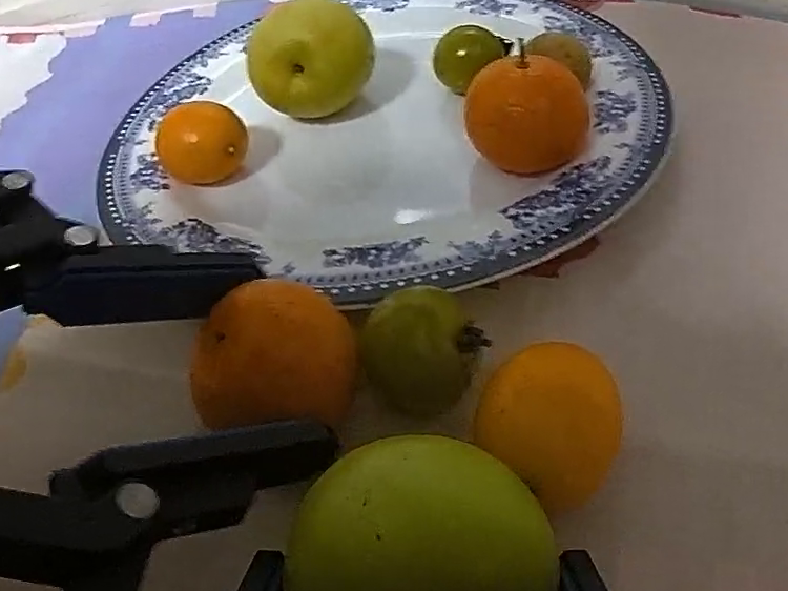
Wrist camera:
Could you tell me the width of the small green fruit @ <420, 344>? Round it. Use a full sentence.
A grasp on the small green fruit @ <420, 344> requires a jaw opening of about 3 centimetres.
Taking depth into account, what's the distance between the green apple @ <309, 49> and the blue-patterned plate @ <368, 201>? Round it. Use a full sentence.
The Euclidean distance from the green apple @ <309, 49> to the blue-patterned plate @ <368, 201> measures 6 centimetres.
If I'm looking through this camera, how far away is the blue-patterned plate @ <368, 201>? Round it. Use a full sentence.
Along the camera's viewing axis, the blue-patterned plate @ <368, 201> is 20 centimetres out.
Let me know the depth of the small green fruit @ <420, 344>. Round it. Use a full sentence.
From where the picture was taken, the small green fruit @ <420, 344> is about 14 centimetres away.
